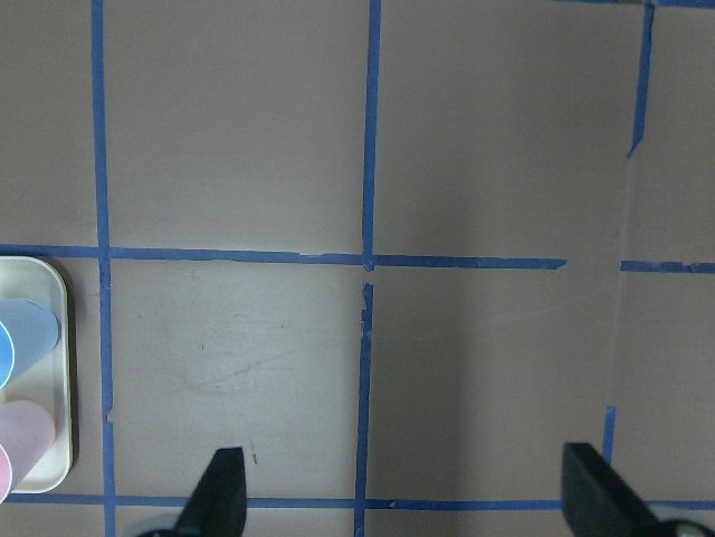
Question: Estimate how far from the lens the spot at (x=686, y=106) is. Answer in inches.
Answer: I'd say 18.4 in.

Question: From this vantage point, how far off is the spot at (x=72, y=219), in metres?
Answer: It's roughly 0.461 m from the lens.

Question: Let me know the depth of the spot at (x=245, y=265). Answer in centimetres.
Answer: It's about 47.1 cm away.

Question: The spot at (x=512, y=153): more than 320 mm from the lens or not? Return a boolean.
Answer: True

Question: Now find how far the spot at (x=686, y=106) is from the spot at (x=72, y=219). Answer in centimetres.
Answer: approx 56.3 cm

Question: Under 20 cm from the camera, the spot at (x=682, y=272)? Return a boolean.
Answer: False

